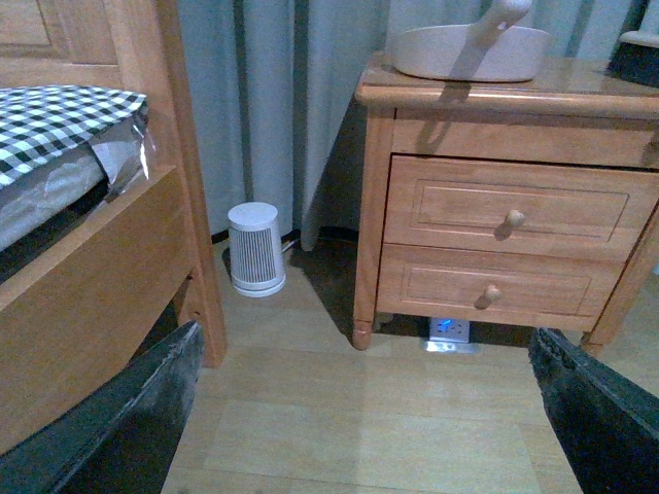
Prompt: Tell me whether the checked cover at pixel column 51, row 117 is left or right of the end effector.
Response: For alignment with the checked cover at pixel column 51, row 117, the direction of travel is left.

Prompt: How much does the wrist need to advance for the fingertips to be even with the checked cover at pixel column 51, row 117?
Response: Depth-wise, along the approach, the checked cover at pixel column 51, row 117 lies in front of the fingers by 314 mm.

